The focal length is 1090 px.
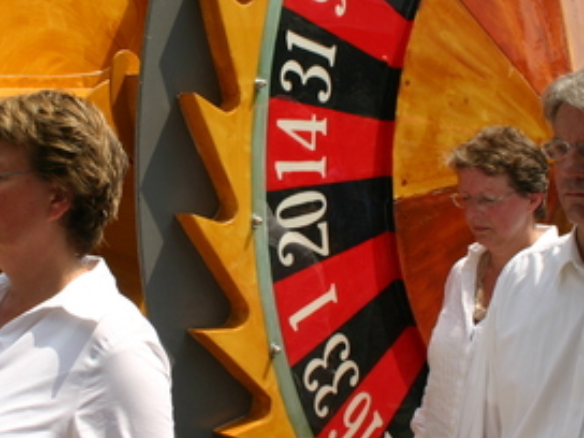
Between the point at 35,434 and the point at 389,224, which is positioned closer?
the point at 35,434

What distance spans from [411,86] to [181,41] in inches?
32.9

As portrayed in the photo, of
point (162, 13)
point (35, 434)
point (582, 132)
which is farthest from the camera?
point (162, 13)

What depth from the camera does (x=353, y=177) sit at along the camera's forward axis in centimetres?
307

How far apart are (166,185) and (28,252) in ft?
2.80

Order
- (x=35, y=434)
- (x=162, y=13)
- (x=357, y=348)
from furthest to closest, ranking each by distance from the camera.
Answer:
(x=357, y=348)
(x=162, y=13)
(x=35, y=434)

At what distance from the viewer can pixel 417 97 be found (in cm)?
323

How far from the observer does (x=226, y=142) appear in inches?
104

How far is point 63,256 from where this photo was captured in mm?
1796

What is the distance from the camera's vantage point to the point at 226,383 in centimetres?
278

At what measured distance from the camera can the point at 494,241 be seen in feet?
9.38

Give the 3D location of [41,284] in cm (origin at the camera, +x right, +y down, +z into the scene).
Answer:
(-41, 11, 178)

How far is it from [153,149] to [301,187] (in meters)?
0.48

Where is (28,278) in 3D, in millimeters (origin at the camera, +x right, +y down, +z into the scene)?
(-436, 99, 1784)

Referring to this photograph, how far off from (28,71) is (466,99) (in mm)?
1528

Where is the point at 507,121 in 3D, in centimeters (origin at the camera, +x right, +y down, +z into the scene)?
(69, -31, 354)

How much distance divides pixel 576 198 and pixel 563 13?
6.67 ft

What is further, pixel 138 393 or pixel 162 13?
pixel 162 13

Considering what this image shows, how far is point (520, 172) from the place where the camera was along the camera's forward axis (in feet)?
9.25

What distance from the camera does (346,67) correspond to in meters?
3.03

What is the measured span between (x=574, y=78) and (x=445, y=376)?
1049mm

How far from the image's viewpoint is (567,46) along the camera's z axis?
3850mm

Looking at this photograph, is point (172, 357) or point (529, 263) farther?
point (172, 357)
